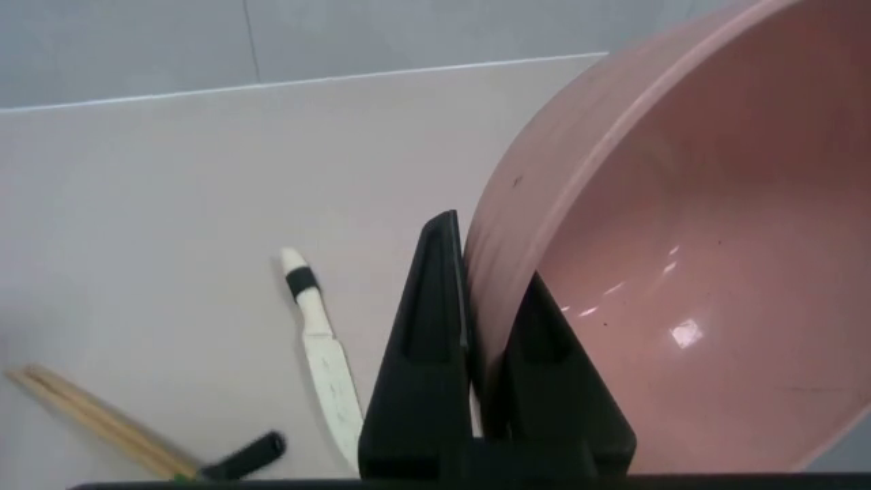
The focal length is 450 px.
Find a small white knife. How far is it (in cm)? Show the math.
Pixel: (324, 353)
Edges: (309, 363), (343, 353)
Apparent size = sqrt((343 - 309)^2 + (363 - 353)^2) = 35 px
True size: about 2.6 cm
Distance = focal length * true size / apparent size = 450 * 2.6 / 35 = 33.4 cm
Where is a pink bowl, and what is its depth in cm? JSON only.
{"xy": [675, 198], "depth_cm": 14.4}
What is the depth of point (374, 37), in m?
0.637
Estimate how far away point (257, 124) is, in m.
0.563
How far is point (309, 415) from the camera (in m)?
0.313
